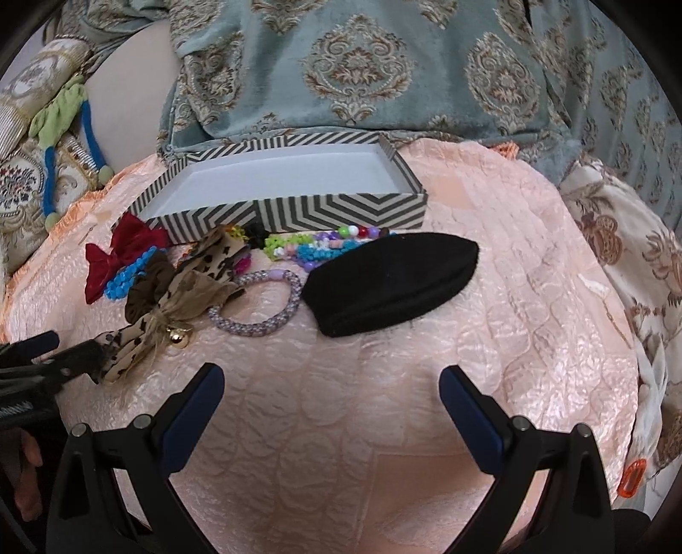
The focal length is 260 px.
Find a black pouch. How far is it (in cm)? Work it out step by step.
Pixel: (392, 284)
Edges: (377, 239), (408, 321)
Apparent size = √((408 − 377)² + (321 − 239)²) = 88 px
Actual size ≈ 5.2 cm
Distance = focal length × actual size ÷ apparent size = 260 × 5.2 ÷ 88 = 15.4 cm
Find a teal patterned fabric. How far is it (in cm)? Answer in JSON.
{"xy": [362, 68], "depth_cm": 35.3}
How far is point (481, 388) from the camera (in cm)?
11.7
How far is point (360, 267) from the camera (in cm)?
14.8
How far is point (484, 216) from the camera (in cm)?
24.1
